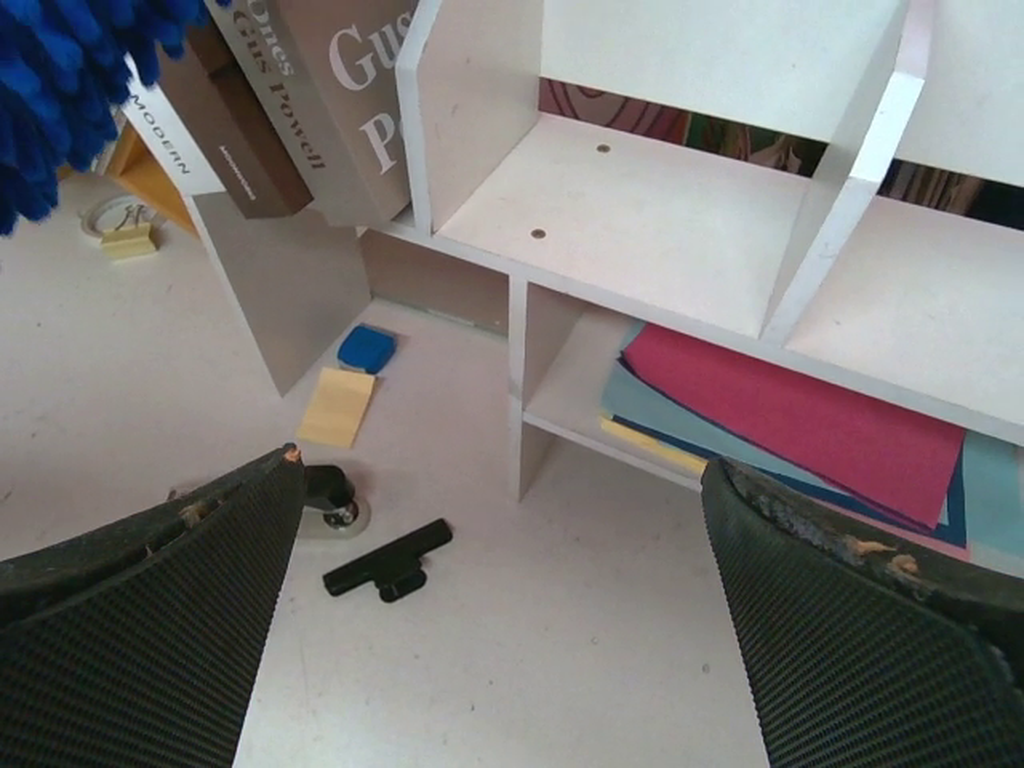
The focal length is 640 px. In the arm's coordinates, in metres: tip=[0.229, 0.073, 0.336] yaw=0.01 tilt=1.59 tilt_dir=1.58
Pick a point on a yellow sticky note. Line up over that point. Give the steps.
Yellow sticky note: at (336, 408)
Spot straight below the gripper: (506, 757)
Error right in the picture ~ -0.157 m
Error up in the picture ~ 0.274 m
Picture right, in the arm's axes = (cos(yaw), sin(yaw)) = (cos(0.01), sin(0.01)) = (1.000, 0.010)
Picture up, in the arm's axes = (-sin(yaw), cos(yaw)) = (-0.010, 1.000)
Move = error right * picture right + error up * picture up = -0.157 * (1.000, 0.010) + 0.274 * (-0.010, 1.000) = (-0.160, 0.272) m
Target = tip + move = (0.229, 0.073) + (-0.160, 0.272) = (0.069, 0.345) m
Length of the move = sqrt((-0.160)**2 + 0.272**2) = 0.316 m
Lined up to begin with (within 0.02 m)? 0.316 >= 0.02, so no
